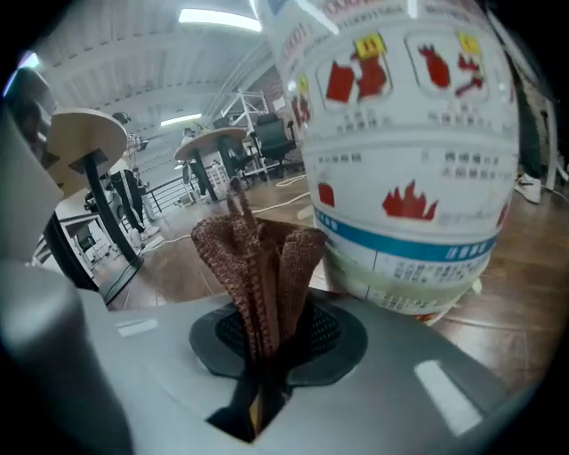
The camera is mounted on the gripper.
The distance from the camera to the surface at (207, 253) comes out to 7 cm.
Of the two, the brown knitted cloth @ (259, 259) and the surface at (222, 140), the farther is the surface at (222, 140).
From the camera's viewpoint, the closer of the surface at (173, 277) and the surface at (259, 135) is the surface at (173, 277).
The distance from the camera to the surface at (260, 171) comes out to 265 cm.
